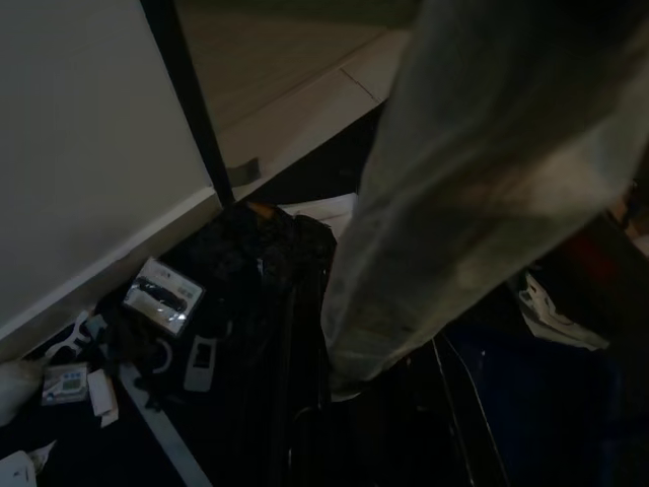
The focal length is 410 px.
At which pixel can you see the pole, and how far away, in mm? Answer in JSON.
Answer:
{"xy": [193, 111], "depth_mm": 601}

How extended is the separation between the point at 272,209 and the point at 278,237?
2.17 inches

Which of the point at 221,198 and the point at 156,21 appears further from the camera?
the point at 221,198

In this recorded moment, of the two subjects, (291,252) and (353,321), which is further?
(291,252)

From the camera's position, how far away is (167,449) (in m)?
0.633

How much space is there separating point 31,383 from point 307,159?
24.38 inches

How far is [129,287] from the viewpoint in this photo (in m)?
0.729

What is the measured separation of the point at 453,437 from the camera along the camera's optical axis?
0.063 meters

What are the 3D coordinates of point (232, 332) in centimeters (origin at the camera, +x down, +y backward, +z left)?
(15.2, -69.7, 16.7)

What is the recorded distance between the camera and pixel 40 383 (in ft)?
2.115

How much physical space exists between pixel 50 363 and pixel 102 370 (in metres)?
0.094

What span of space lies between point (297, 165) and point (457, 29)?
0.831 metres

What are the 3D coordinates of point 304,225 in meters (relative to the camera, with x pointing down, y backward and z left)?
(-0.030, -0.716, 0.045)

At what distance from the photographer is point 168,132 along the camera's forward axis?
1.969 feet

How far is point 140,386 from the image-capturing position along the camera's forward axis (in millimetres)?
662

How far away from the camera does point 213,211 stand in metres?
0.808

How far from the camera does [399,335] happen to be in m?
0.060

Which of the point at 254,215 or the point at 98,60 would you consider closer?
the point at 98,60
